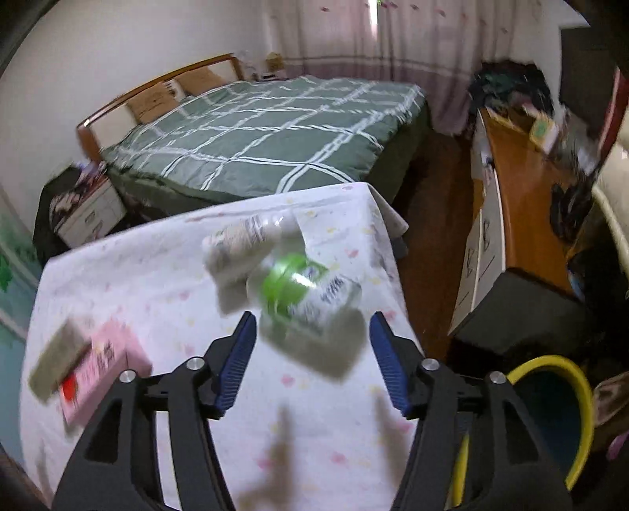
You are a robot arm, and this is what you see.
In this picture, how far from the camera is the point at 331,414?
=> Its depth is about 14.3 centimeters.
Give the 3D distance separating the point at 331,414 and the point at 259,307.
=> Looks like 10.8 centimeters.
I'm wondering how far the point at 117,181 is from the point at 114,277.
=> The distance is about 163.3 centimeters.
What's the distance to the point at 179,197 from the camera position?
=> The point at 179,197 sits about 86.3 centimeters away.
